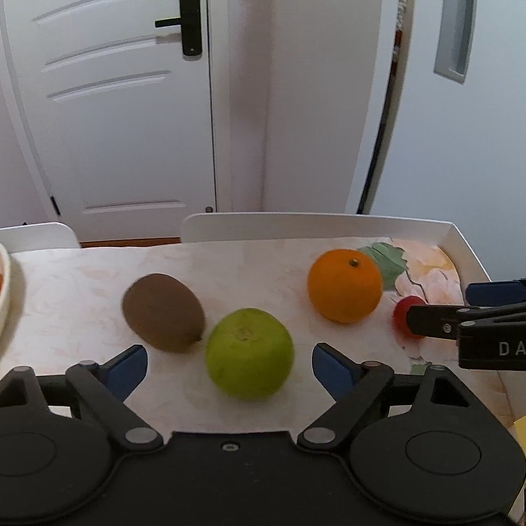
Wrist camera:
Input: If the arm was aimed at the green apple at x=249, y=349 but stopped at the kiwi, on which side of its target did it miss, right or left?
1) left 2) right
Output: 1) left
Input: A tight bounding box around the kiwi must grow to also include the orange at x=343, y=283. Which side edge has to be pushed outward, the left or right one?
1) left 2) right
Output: 2) right
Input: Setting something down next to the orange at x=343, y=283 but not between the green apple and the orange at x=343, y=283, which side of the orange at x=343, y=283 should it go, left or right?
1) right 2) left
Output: 1) right
